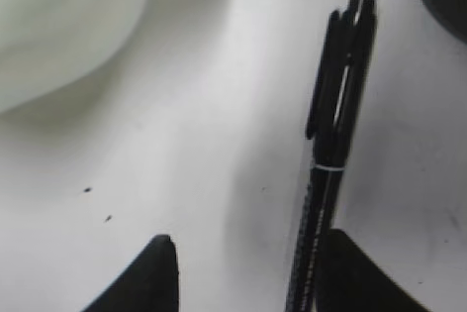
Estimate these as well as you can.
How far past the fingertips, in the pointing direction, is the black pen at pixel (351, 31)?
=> around 4.9 cm
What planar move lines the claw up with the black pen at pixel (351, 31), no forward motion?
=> 3.2 cm to the right; 5.0 cm up
